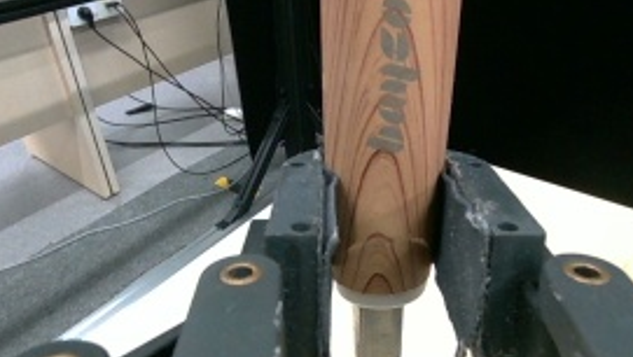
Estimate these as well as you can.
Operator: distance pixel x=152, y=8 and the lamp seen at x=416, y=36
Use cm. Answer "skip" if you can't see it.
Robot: skip
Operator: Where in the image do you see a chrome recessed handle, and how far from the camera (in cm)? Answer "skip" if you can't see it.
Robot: skip
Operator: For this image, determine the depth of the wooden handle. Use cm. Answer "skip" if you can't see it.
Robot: around 8.5cm
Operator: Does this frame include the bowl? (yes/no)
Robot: no
